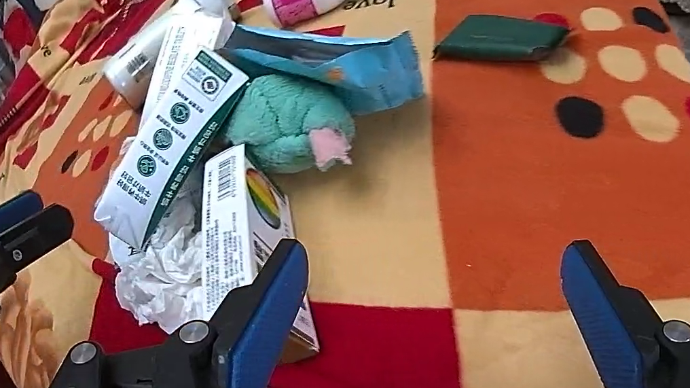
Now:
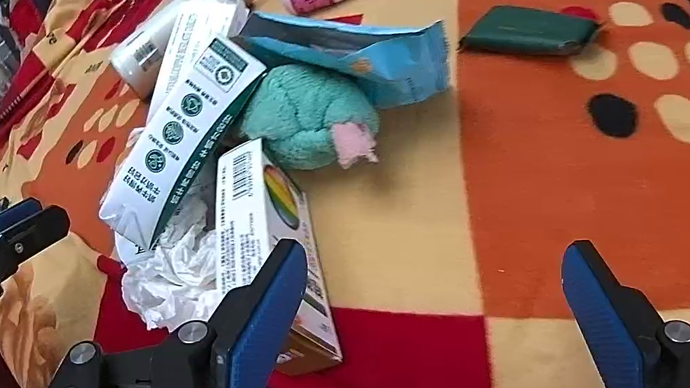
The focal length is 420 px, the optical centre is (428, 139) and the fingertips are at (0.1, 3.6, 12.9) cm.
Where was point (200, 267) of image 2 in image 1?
[189, 265]
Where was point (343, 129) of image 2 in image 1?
[320, 134]
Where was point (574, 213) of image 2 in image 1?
[541, 211]
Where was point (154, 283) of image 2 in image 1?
[146, 281]
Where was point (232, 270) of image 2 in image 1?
[216, 264]
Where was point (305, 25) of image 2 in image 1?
[286, 37]
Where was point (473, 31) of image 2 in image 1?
[447, 40]
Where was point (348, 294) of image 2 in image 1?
[325, 290]
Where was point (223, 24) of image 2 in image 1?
[209, 37]
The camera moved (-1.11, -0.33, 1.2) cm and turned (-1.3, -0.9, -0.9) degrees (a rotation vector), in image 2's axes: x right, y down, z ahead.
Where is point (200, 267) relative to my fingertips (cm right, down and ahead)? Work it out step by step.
Match in image 1: (189, 265)
Lens distortion: too large to triangulate
Estimated depth ~ 18.2 cm
Right of the camera ~ -11.4 cm
Down from the camera ~ 6.4 cm
Offset = (right, down, depth) - fingertips = (-11.4, 6.4, 18.2) - (0.1, 3.6, 12.9) = (-11.5, 2.8, 5.3) cm
Between the fingers? no
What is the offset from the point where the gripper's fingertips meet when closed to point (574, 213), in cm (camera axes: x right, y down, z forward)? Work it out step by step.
Match in image 1: (541, 211)
Lens distortion: too large to triangulate
Estimated depth ~ 18.5 cm
Right of the camera ~ 6.8 cm
Down from the camera ~ 3.5 cm
Offset = (right, down, depth) - fingertips = (6.8, 3.5, 18.5) - (0.1, 3.6, 12.9) = (6.7, -0.1, 5.6) cm
Between the fingers? no
